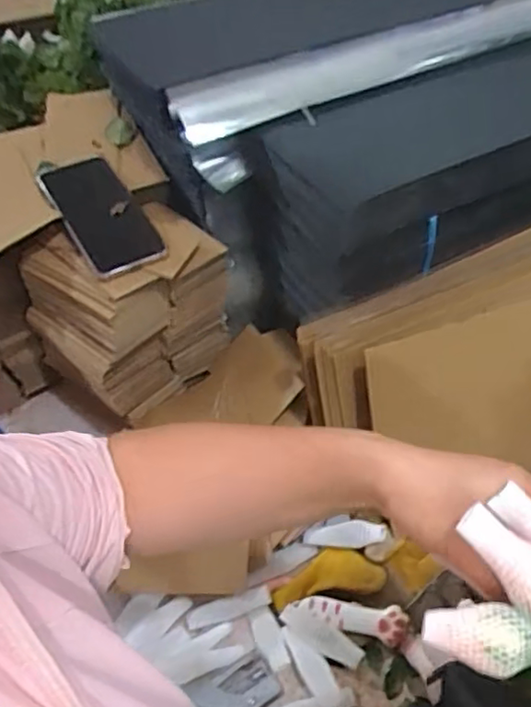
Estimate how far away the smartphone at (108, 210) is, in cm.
65.7
